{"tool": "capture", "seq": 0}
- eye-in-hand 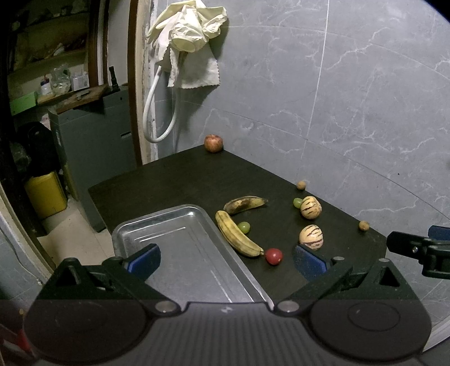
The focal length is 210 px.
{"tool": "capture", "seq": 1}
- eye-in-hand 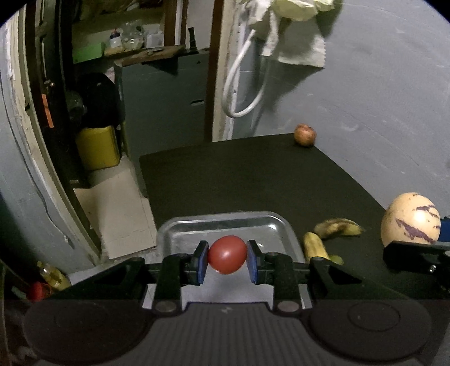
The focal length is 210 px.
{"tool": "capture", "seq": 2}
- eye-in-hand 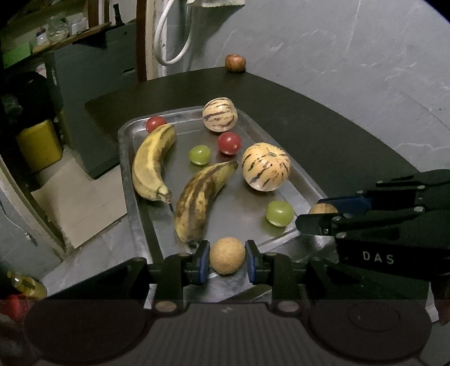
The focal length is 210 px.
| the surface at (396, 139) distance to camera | 38 cm |
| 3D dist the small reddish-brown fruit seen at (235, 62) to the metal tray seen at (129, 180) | 51 cm |
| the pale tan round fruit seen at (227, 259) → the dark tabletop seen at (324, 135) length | 32 cm |
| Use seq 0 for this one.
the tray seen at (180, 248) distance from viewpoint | 38 cm |
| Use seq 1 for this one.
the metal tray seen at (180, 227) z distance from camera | 31 cm |
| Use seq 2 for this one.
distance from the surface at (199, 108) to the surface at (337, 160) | 24 cm |
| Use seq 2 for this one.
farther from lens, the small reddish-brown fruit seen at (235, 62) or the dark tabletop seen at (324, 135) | the small reddish-brown fruit |
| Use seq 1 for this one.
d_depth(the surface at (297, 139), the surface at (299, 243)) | 24 cm |
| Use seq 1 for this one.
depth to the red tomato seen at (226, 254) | 15 cm |
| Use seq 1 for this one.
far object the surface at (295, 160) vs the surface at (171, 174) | the surface at (295, 160) |
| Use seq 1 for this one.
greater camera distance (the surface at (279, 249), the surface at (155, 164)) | the surface at (155, 164) |
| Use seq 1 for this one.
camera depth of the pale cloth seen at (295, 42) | 43 cm |
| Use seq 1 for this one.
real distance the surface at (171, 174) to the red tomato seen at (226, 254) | 29 cm |
